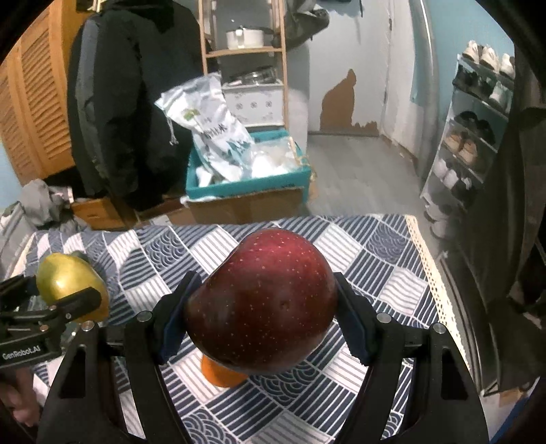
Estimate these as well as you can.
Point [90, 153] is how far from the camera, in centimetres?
approx. 51.4 centimetres
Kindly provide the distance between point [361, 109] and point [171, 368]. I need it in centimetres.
approx. 190.1 centimetres
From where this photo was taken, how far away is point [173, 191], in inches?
approx. 35.5 inches
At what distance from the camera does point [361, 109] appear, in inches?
approx. 56.4 inches
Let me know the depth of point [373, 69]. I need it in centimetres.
approx. 116.2 centimetres
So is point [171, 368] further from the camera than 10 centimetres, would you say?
yep
